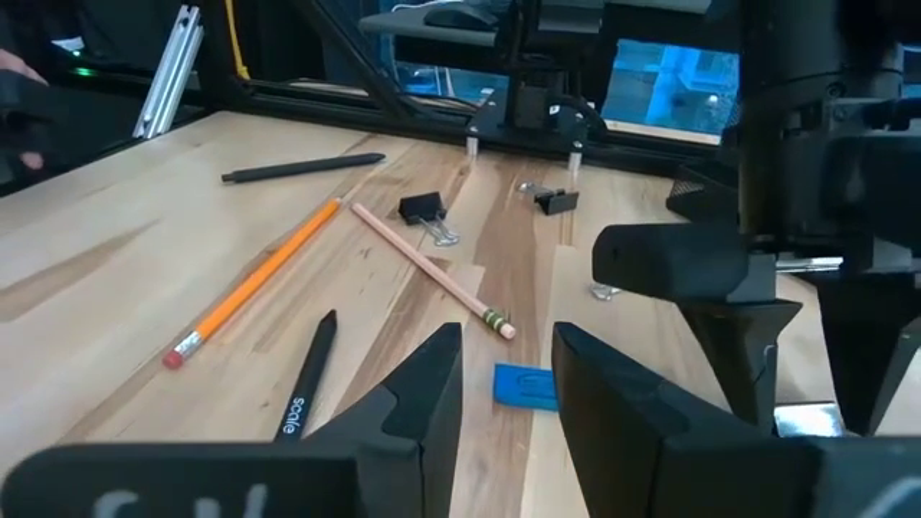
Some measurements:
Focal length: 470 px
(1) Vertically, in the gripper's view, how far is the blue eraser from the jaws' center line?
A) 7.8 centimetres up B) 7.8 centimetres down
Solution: B
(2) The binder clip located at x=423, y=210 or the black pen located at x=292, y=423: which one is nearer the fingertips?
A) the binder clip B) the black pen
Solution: B
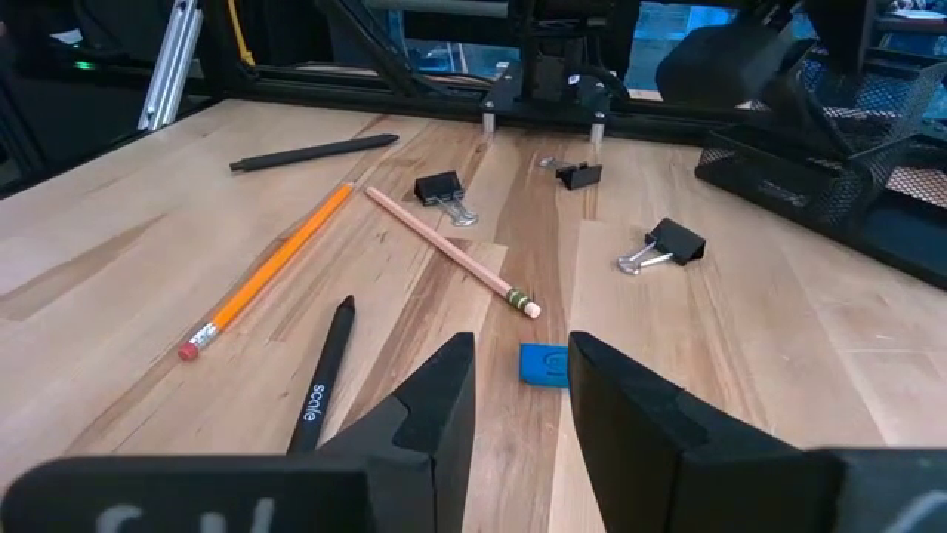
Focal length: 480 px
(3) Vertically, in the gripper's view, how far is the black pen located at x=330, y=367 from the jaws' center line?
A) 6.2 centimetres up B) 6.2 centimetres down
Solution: B
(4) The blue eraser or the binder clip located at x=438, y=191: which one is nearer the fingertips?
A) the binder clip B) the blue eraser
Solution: B
